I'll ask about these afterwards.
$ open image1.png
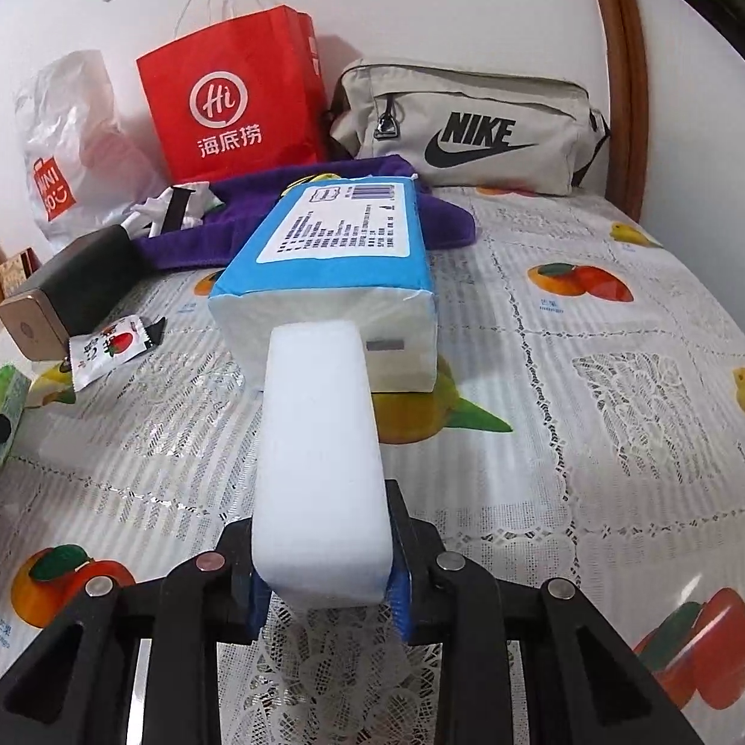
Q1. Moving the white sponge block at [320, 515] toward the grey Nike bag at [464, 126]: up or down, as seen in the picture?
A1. Up.

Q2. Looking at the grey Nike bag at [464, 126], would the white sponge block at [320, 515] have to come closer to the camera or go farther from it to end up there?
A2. Farther.

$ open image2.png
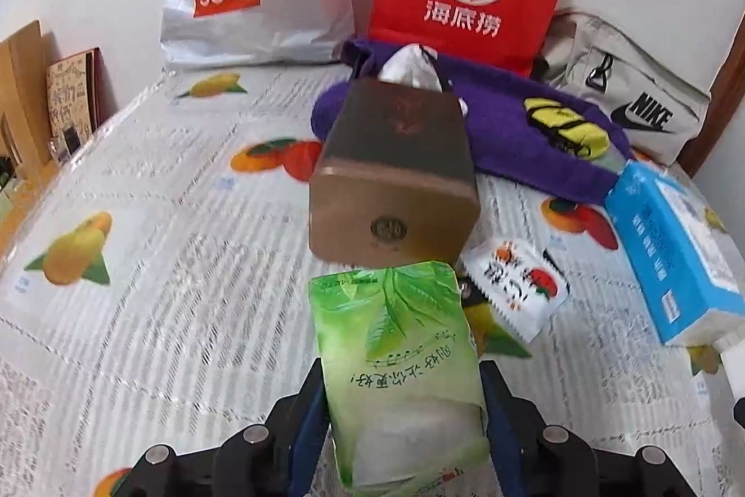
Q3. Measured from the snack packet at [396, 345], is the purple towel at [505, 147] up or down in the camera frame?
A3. Up.

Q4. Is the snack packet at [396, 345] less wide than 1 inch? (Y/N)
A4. N.

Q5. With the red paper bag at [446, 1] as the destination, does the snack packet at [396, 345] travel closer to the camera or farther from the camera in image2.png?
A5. Farther.

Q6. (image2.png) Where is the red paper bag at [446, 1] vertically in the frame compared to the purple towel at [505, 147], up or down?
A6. Up.

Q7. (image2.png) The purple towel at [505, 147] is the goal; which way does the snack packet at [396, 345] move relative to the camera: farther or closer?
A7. Farther.

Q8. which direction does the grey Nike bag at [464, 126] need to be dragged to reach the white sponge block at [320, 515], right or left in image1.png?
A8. Left.

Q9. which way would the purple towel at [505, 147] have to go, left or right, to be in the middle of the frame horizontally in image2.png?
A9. Left.

